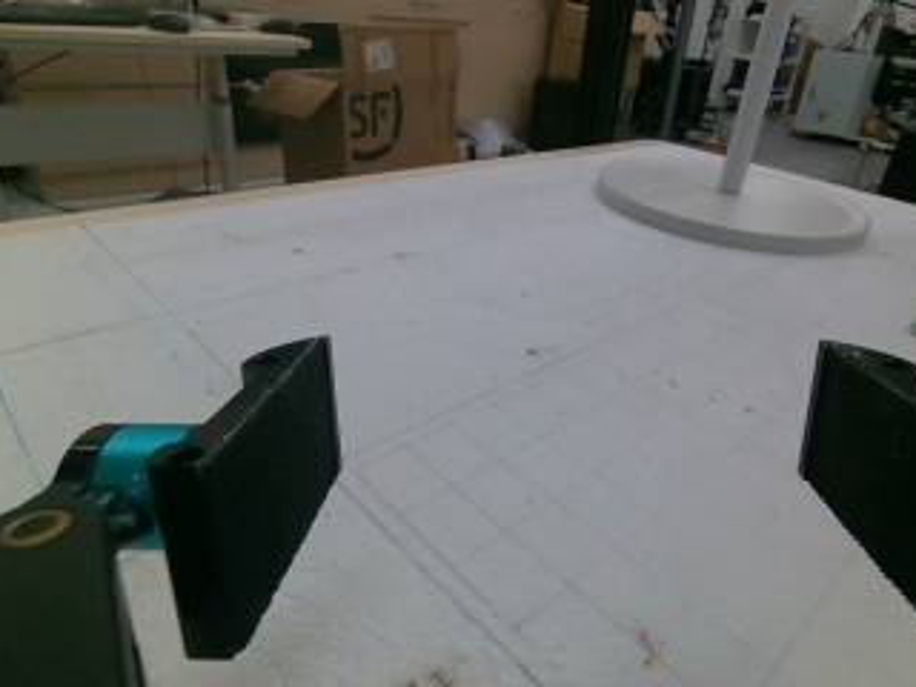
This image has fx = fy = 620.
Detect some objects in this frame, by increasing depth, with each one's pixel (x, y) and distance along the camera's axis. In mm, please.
- white round stand: [771, 213], 477 mm
- brown cardboard box: [390, 104], 1884 mm
- gray metal cabinet: [840, 84], 3667 mm

